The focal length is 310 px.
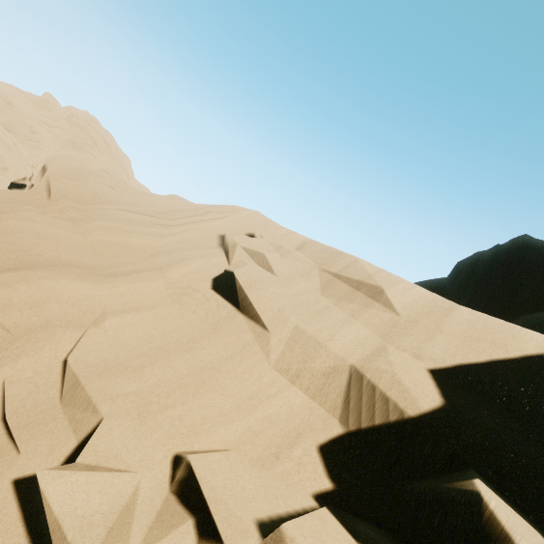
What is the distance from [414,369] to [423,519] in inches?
39.2

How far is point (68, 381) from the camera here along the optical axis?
288cm

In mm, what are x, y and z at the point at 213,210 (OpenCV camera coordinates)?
(-1449, -1520, 7627)

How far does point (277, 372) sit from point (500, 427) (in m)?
1.72

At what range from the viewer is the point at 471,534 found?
4.74ft

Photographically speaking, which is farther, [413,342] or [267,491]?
[413,342]

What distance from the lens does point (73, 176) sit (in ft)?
24.3

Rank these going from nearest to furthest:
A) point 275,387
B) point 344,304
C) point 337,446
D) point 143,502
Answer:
point 143,502, point 337,446, point 275,387, point 344,304

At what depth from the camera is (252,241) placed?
5.24 m

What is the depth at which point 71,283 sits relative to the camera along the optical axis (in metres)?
3.95

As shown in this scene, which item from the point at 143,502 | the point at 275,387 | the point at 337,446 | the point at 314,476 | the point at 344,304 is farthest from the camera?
the point at 344,304

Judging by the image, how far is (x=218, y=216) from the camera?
283 inches

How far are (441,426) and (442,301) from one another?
4.66 feet

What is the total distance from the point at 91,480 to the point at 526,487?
256cm

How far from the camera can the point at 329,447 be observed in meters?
2.40

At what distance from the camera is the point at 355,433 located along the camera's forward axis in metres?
2.42

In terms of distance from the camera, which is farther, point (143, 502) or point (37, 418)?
point (37, 418)

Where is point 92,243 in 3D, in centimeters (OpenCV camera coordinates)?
(-295, -46, 509)

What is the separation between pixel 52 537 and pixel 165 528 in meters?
0.61

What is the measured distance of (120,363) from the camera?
3043 millimetres

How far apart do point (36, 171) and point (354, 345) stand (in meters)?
46.4

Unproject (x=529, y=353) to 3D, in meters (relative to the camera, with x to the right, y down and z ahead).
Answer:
(1.97, 0.62, 2.36)

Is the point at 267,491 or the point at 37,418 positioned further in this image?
the point at 37,418
